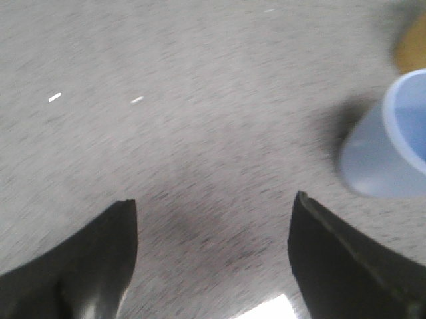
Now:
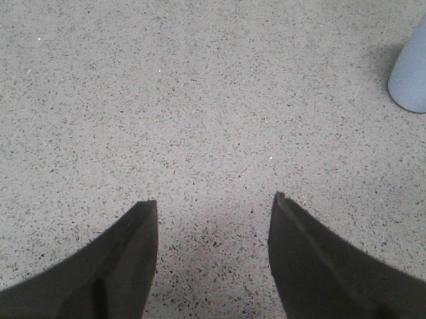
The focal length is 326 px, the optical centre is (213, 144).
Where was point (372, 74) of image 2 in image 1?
[319, 152]
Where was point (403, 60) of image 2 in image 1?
[352, 154]
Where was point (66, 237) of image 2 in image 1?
out of view
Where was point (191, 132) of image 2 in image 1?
hidden
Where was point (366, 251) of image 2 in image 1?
out of view
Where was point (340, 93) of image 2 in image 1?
[286, 187]
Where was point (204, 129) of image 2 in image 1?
hidden
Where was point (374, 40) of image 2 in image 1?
[316, 101]
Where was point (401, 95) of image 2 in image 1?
[353, 184]
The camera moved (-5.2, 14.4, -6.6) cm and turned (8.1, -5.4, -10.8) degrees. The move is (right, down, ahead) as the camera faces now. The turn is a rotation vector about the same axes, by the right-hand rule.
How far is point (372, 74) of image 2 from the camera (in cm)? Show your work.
Same point in image 1: (319, 152)
Lens distortion: small
Without the rotation = (319, 152) rotated by (-8.1, 5.4, 10.8) degrees = (348, 223)
Parallax in y = 223 - 74 = 149 px
Pixels from centre = 223 - 144 = 79 px
Depth = (focal length × move down - pixels from centre × move ahead) / parallax = (326 × 14.4 - 79 × (-6.6)) / 149 = (4694.4 - (-521.4)) / 149 = 5215.8 / 149 = 35.0 cm
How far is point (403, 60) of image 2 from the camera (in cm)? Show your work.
Same point in image 1: (352, 154)
Lens distortion: small
Without the rotation = (352, 154) rotated by (-8.1, 5.4, 10.8) degrees = (384, 233)
Parallax in y = 233 - 60 = 173 px
Pixels from centre = 233 - 144 = 89 px
Depth = (focal length × move down - pixels from centre × move ahead) / parallax = (326 × 14.4 - 89 × (-6.6)) / 173 = (4694.4 - (-587.4)) / 173 = 5281.8 / 173 = 30.5 cm
